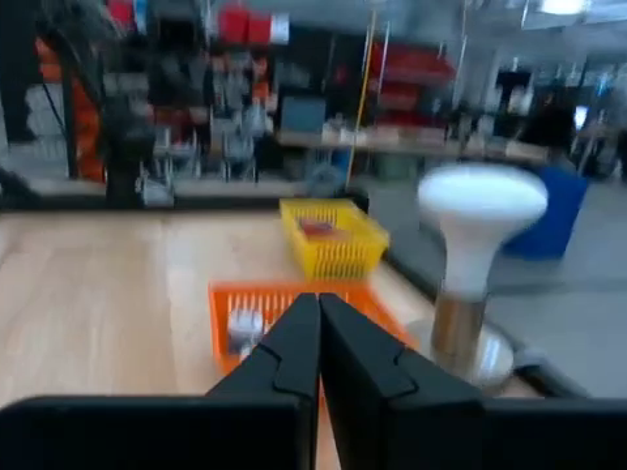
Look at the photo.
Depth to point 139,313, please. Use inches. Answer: 16.0 in
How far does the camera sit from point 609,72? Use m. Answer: 4.312 m
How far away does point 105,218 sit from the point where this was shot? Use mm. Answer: 635 mm
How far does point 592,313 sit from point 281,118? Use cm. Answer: 189.1 cm
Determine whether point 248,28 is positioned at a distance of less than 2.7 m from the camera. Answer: yep
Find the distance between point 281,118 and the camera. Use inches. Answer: 83.0 in
